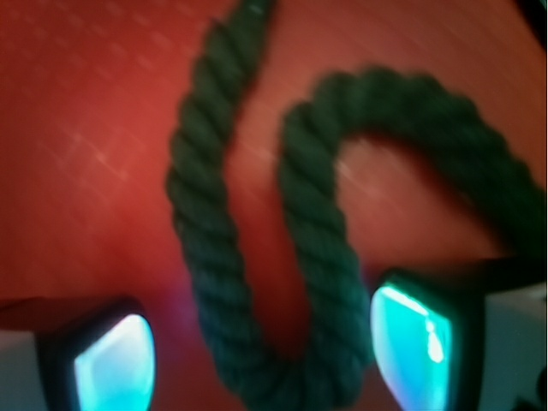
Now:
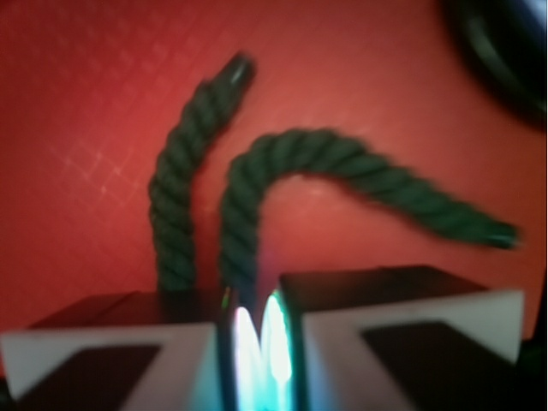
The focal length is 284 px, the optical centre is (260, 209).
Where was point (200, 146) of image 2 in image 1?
moved
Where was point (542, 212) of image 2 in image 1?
out of view
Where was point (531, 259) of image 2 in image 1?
out of view
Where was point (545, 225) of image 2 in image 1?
out of view
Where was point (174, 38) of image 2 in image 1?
out of view
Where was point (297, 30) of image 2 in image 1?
out of view
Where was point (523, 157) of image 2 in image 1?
out of view
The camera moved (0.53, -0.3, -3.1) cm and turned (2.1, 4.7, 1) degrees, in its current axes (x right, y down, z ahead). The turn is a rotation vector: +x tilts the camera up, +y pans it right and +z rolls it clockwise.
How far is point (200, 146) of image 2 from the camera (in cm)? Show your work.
Same point in image 1: it moved, so can't triangulate
Estimated depth ≈ 8.6 cm
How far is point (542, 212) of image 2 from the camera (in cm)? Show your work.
Same point in image 1: out of view, so can't triangulate
Estimated depth ≈ 9.0 cm
